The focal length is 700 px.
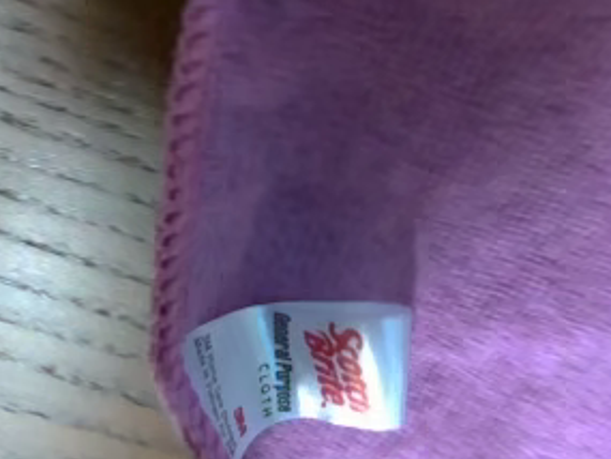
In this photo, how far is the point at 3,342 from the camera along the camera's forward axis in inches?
4.15

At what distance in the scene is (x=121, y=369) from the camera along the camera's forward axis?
4.46 inches

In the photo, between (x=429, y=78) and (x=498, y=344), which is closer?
(x=429, y=78)

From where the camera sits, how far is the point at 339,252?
0.338 ft

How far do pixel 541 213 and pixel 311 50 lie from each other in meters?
0.04

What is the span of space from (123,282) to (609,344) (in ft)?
0.27

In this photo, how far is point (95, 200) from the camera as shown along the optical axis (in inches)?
3.75

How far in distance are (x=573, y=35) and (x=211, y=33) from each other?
1.80 inches

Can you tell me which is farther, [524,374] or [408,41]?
[524,374]

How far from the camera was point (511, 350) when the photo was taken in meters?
0.12

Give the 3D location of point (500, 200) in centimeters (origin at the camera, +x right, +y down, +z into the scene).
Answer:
(2.8, -0.4, 10.5)

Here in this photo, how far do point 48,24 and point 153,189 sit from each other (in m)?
0.03

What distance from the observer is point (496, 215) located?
4.18 inches

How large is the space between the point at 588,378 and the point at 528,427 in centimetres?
1.4

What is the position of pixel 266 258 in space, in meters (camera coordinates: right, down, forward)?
(-0.006, 0.004, 0.099)

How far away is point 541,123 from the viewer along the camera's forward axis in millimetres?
99

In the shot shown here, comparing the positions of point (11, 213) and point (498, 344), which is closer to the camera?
point (11, 213)

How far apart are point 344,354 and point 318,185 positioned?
0.03 meters

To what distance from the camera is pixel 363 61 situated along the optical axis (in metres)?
0.09

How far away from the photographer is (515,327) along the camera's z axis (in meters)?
0.12

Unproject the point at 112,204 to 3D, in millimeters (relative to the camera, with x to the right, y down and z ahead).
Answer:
(-27, -3, 96)
